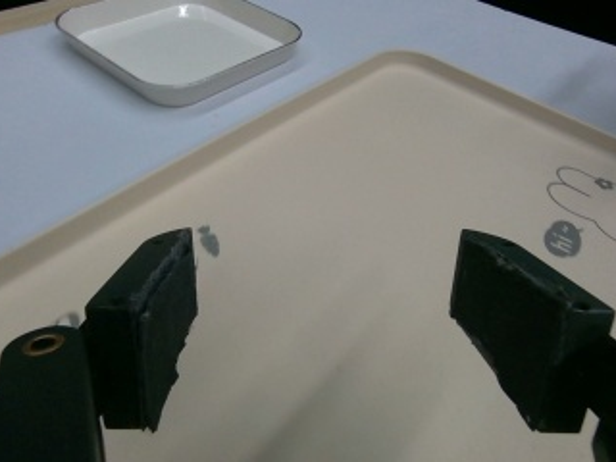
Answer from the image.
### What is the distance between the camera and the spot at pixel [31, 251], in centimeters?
About 18.1 cm

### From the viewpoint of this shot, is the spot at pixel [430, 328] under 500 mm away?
Yes

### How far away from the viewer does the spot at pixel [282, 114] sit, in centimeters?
About 27.9 cm

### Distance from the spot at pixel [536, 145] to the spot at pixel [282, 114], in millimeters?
About 181 mm

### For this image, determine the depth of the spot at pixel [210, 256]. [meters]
About 0.203 m

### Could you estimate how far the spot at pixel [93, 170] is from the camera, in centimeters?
About 23.9 cm

